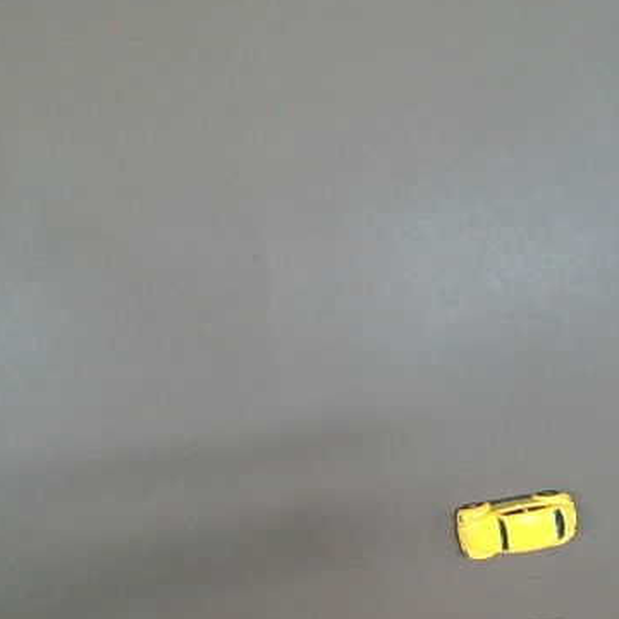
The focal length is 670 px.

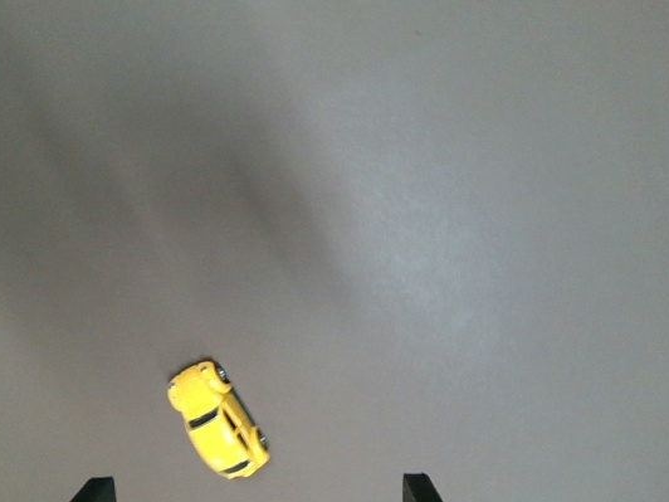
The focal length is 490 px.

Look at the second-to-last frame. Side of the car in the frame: right.
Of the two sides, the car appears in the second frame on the left.
